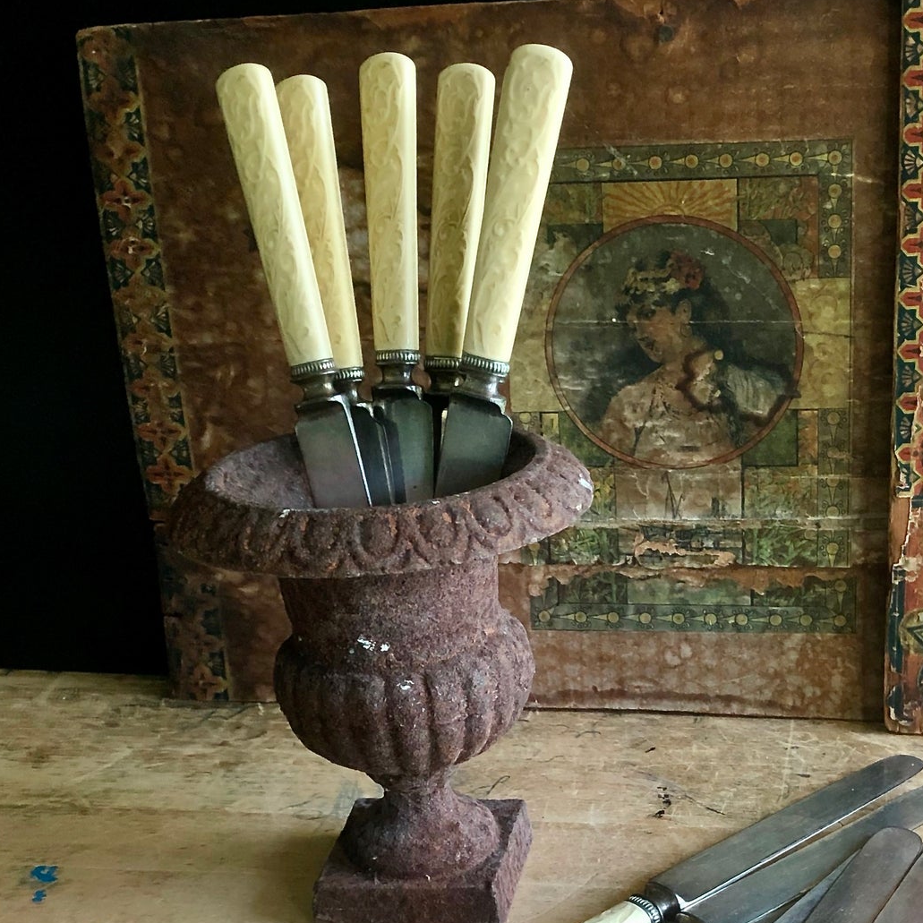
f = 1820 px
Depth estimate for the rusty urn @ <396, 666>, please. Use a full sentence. In this image, the depth of the rusty urn @ <396, 666> is roughly 0.625 m.
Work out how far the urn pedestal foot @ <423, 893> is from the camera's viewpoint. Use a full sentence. In camera coordinates, the urn pedestal foot @ <423, 893> has a depth of 0.653 m.
